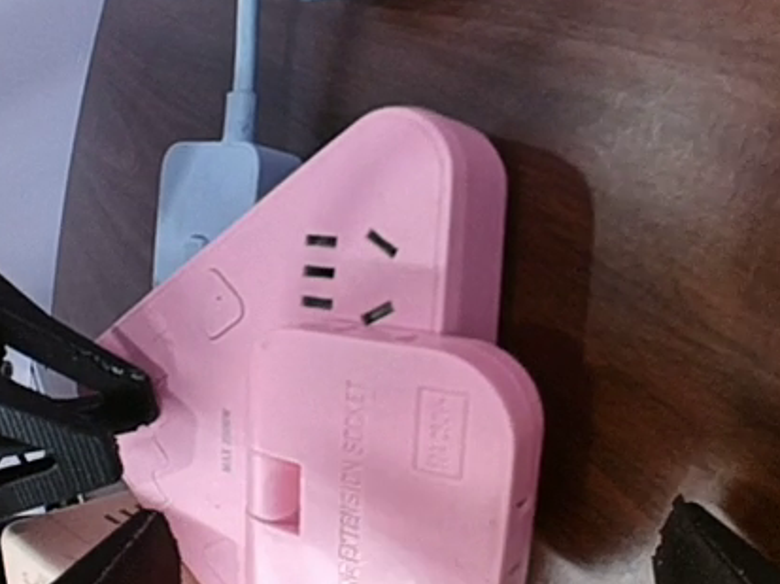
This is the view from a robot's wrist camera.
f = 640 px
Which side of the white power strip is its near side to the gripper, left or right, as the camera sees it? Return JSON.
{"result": "right"}
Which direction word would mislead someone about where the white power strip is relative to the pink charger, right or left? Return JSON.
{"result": "right"}
